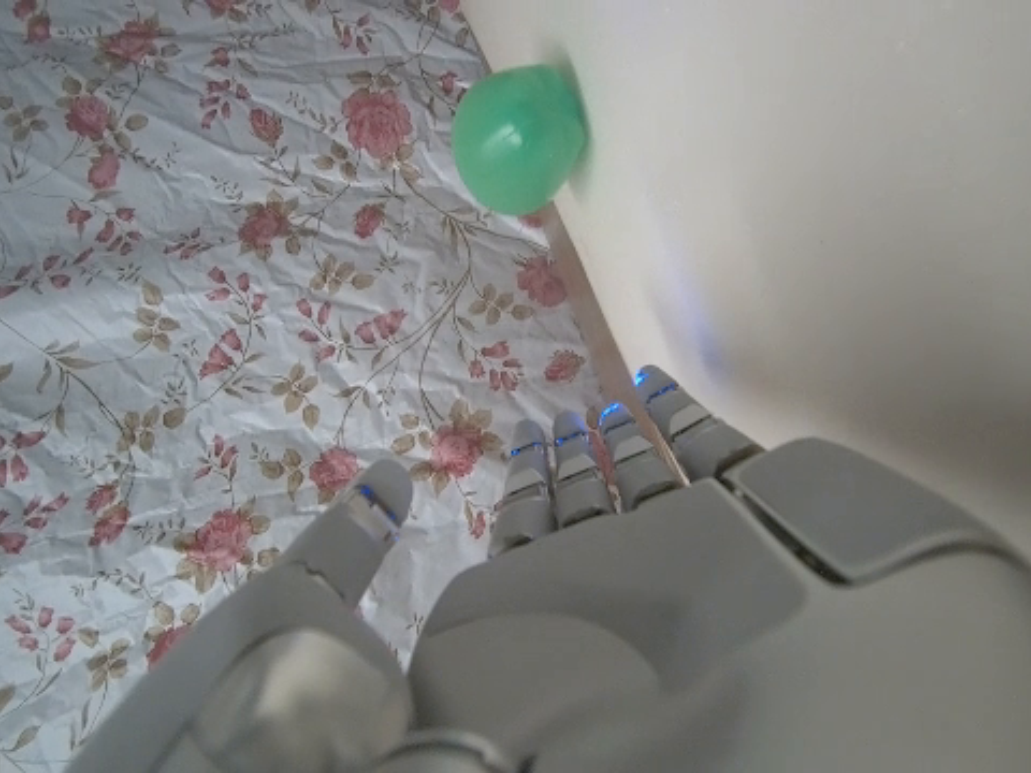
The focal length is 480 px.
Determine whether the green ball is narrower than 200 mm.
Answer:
yes
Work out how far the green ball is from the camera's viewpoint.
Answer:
around 238 mm
